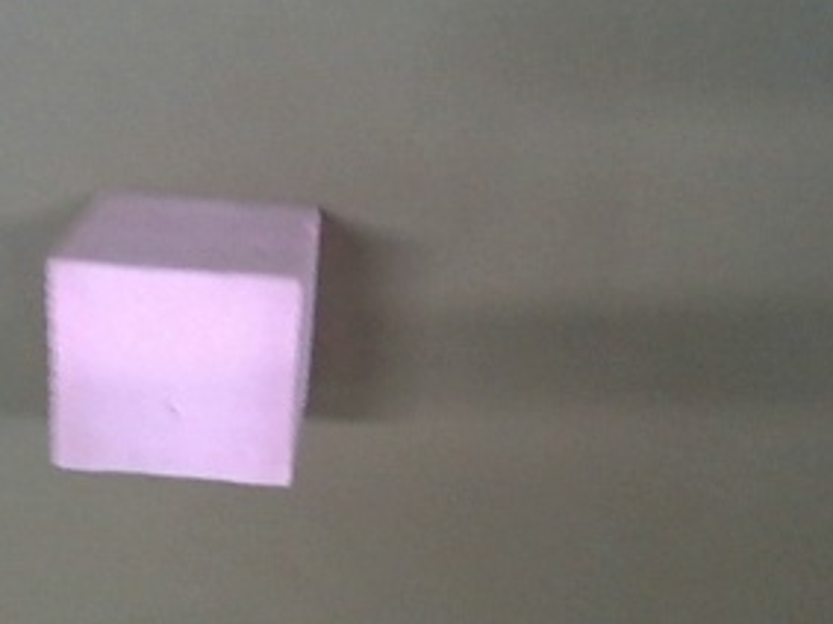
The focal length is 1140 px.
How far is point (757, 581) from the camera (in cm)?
37.6
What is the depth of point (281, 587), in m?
0.381
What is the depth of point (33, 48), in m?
0.317
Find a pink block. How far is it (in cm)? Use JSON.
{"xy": [183, 337], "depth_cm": 28.4}
